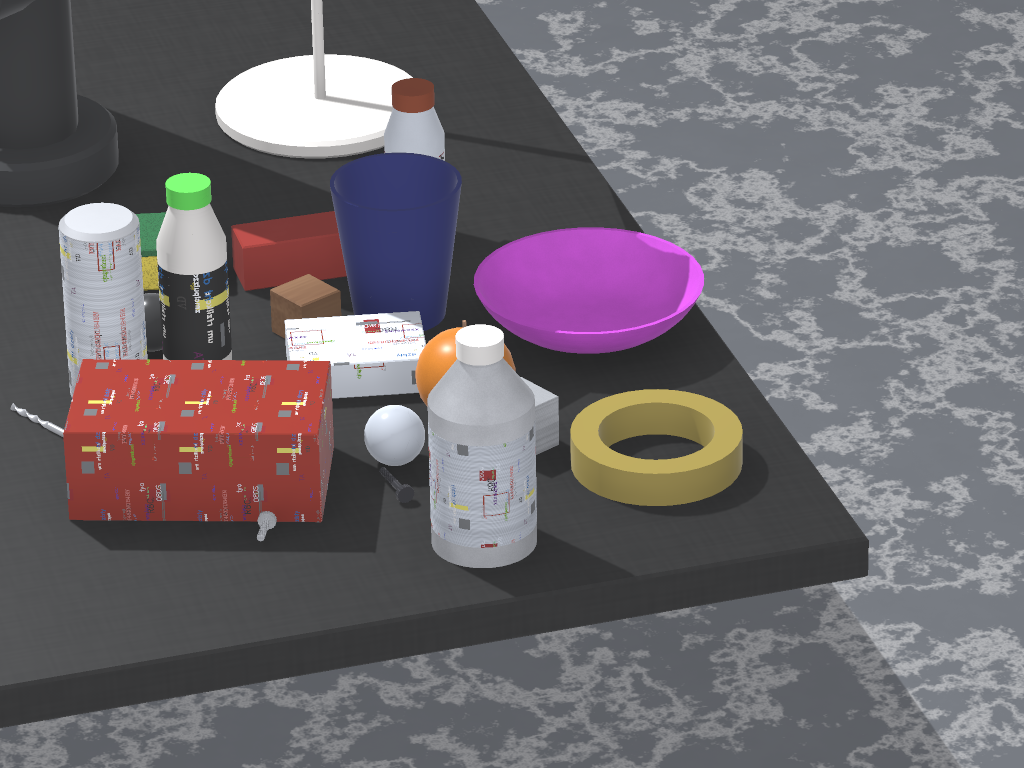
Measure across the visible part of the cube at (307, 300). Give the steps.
True size ~ 5.0 cm
Edges: (271, 316), (337, 289)
Size in the image = sqrt((337 - 271)**2 + (316 - 289)**2) = 71 px
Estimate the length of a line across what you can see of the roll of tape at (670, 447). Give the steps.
True size ~ 11.1 cm
Edges: (571, 447), (742, 447)
Size in the image = 742 - 571 = 171 px
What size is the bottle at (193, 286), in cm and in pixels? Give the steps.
True size ~ 12.8 cm
Edges: (187, 173), (197, 359)
Size in the image = sqrt((197 - 187)**2 + (359 - 173)**2) = 186 px
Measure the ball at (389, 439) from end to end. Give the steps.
True size ~ 3.9 cm
Edges: (373, 456), (415, 414)
Size in the image = sqrt((415 - 373)**2 + (456 - 414)**2) = 59 px
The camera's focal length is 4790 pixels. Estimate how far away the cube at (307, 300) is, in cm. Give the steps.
Distance from the camera = focal length * true size / size in the image = 4790 * 5.0 / 71 = 337.3 cm
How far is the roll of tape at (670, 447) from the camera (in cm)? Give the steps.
Distance from the camera = focal length * true size / size in the image = 4790 * 11.1 / 171 = 310.9 cm
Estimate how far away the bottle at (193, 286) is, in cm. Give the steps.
Distance from the camera = focal length * true size / size in the image = 4790 * 12.8 / 186 = 329.6 cm
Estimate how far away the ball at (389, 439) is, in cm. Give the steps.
Distance from the camera = focal length * true size / size in the image = 4790 * 3.9 / 59 = 316.6 cm
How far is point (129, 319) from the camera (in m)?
3.17
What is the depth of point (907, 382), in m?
4.65
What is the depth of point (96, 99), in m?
3.63
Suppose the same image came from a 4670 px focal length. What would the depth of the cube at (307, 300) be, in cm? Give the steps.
Distance from the camera = focal length * true size / size in the image = 4670 * 5.0 / 71 = 328.9 cm
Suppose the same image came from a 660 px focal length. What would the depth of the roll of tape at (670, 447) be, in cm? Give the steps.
Distance from the camera = focal length * true size / size in the image = 660 * 11.1 / 171 = 42.8 cm
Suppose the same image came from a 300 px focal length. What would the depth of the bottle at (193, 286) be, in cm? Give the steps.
Distance from the camera = focal length * true size / size in the image = 300 * 12.8 / 186 = 20.6 cm
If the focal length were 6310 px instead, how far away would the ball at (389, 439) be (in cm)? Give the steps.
Distance from the camera = focal length * true size / size in the image = 6310 * 3.9 / 59 = 417.1 cm
